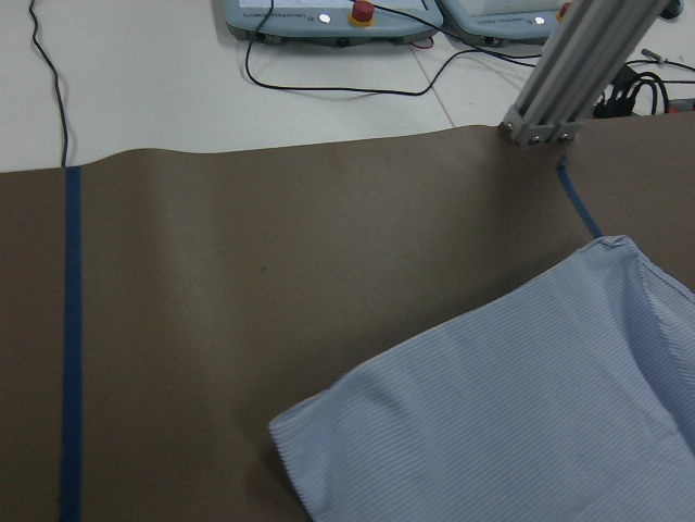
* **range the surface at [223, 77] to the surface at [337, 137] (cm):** 16.0
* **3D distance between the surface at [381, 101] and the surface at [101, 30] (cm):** 35.7
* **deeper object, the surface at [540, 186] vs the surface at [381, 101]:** surface at [381, 101]
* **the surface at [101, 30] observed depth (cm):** 62.1
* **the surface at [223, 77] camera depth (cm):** 61.2
